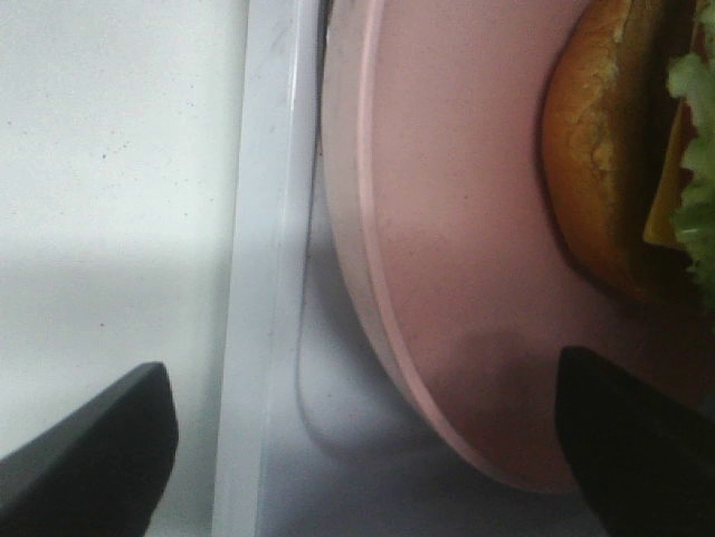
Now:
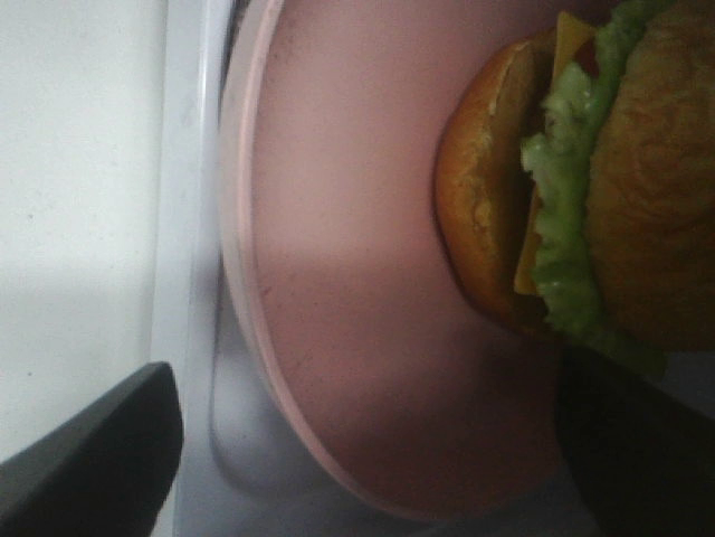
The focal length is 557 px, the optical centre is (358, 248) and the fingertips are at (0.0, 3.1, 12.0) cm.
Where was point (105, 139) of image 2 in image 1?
[180, 75]
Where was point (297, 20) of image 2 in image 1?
out of view
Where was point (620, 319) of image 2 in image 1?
out of view
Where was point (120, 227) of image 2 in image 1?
[195, 171]
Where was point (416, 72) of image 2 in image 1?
out of view
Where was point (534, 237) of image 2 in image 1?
[677, 176]
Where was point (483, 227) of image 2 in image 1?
[602, 171]
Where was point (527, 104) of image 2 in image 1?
[656, 34]
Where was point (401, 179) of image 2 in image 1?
[509, 119]
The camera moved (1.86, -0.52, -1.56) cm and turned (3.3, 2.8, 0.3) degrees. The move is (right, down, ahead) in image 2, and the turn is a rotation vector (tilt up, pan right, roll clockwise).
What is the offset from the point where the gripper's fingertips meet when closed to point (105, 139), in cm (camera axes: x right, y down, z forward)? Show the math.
Match in image 1: (180, 75)
Lens distortion: small
Corrected for the turn = (180, 75) rotated by (-3.3, -2.8, -0.3) degrees = (152, 108)
Parallax in x = 152 - 105 = 47 px
Pixels from centre = 152 - 358 = -206 px
Depth = (focal length * move right - pixels from centre * move ahead) / parallax = (557 * 1.86 - (-206) * (-1.56)) / 47 = (1036.02 - 321.36) / 47 = 714.66 / 47 = 15.2 cm
Right of the camera = (x - centre x) * depth / focal length = (105 - 358) * 15.2 / 557 = -6.9 cm
Down from the camera = (y - centre y) * depth / focal length = (139 - 248) * 15.2 / 557 = -3.0 cm
Offset = (right, down, depth) - fingertips = (-6.9, -3.0, 15.2) - (0.0, 3.1, 12.0) = (-6.9, -6.1, 3.2) cm
Would the fingertips close on that exact spot? no
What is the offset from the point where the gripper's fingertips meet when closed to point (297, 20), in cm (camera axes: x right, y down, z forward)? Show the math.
Match in image 1: out of view, so can't triangulate
Depth by eye ~ 13.3 cm
Right of the camera = (x - centre x) * depth / focal length = (297 - 358) * 13.3 / 557 = -1.5 cm
Down from the camera = (y - centre y) * depth / focal length = (20 - 248) * 13.3 / 557 = -5.4 cm
Offset = (right, down, depth) - fingertips = (-1.5, -5.4, 13.3) - (0.0, 3.1, 12.0) = (-1.5, -8.5, 1.3) cm
Would the fingertips close on that exact spot? no
